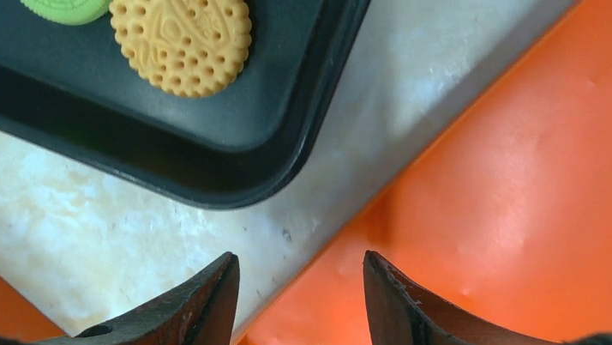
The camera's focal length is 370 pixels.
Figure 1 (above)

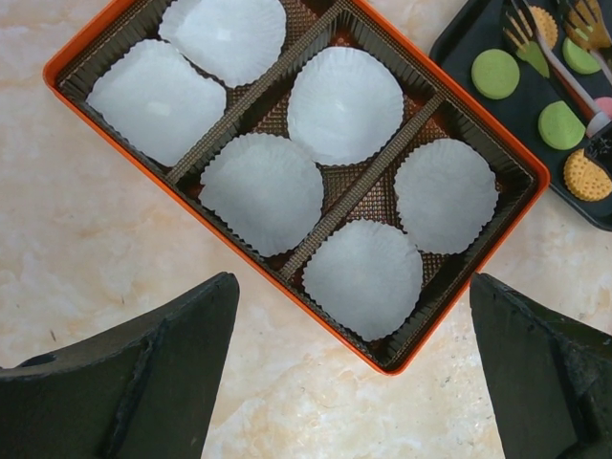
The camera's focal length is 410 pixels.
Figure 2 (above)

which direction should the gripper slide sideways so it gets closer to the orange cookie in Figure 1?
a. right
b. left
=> b.
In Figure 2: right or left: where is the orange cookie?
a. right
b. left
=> a.
